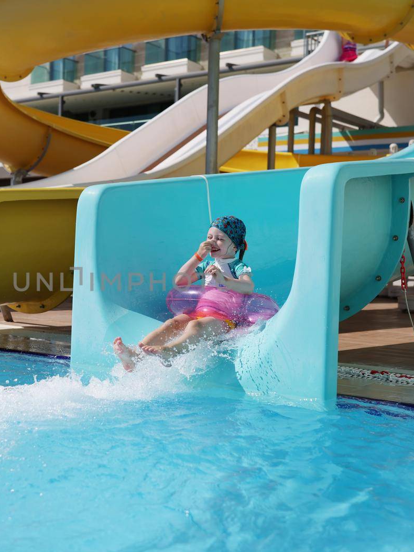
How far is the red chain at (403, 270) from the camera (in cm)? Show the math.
Edge pixels: (402, 254), (404, 291)
Physical span ≈ 22.1 cm
Span in pixels = √((404 − 402)² + (291 − 254)²) = 37 px
Focal length ≈ 690 px
Depth = focal length × physical span / span in pixels = 690 × 22.1 / 37 = 412.1 cm
